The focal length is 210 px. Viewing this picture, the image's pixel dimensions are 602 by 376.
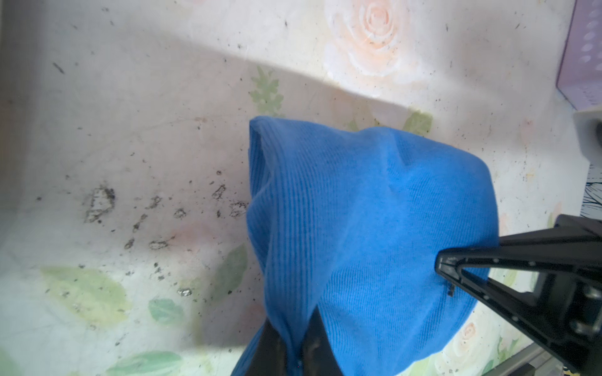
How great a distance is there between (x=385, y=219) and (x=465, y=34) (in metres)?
0.213

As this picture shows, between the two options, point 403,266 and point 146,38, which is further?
point 403,266

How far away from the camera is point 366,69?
16.6cm

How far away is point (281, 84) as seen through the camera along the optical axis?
139 mm

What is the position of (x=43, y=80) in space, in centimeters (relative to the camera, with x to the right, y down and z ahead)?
(-11.2, -4.3, 9.5)

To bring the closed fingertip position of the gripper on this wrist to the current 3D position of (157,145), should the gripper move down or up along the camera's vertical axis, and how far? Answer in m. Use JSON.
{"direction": "up", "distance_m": 0.069}

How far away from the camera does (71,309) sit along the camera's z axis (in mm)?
108

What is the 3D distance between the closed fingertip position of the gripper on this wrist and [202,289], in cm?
7.0

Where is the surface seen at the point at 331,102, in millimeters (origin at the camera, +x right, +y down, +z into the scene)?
(28, -55, 157)

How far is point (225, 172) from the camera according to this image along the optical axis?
0.430 feet

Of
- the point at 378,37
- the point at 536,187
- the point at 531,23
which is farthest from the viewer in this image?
the point at 536,187

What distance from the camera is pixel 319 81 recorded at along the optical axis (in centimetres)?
15.1

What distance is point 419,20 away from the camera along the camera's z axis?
0.184m

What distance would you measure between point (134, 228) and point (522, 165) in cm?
44.2

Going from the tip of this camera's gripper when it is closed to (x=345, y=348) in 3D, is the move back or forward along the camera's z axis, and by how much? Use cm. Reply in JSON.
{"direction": "forward", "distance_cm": 2.0}

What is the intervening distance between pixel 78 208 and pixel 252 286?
0.344 ft

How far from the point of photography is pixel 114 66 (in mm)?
104

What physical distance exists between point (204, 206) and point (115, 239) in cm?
4.6

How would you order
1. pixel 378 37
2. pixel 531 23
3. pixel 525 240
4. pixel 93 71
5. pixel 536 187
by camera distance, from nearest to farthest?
1. pixel 93 71
2. pixel 525 240
3. pixel 378 37
4. pixel 531 23
5. pixel 536 187

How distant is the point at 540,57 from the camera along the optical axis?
27.9cm

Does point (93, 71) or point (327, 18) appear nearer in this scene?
point (93, 71)

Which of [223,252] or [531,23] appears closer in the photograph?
[223,252]

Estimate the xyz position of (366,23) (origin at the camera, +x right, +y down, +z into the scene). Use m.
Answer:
(0.056, -0.113, 0.162)

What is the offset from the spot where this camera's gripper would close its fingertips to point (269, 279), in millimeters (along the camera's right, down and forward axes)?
(-7, -20, -23)

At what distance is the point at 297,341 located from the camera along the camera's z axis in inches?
2.64

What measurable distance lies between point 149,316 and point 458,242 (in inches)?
8.14

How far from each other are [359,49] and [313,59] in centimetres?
4.2
